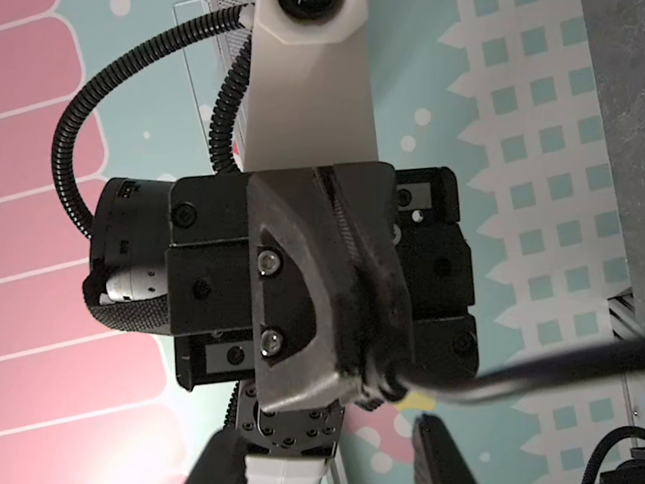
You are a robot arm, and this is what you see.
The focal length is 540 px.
1. camera to pixel x=517, y=463 distance pls
(in metres) No need to be exact. Number only.
0.83
2. What's the camera's distance to pixel x=259, y=151? (in metres) No need to be exact. Number only.
0.18
3. What is the distance between pixel x=448, y=100 and pixel x=63, y=252, measured point to point? (in metres) No need to be exact. Number only.
0.57
4. Estimate the real-world distance between pixel x=239, y=217 and pixel x=542, y=231. (in metres) No need to be exact. Number only.
0.63
5. Depth of pixel x=403, y=59 from the viewer? (in metres) No need to be exact. Number only.
0.68
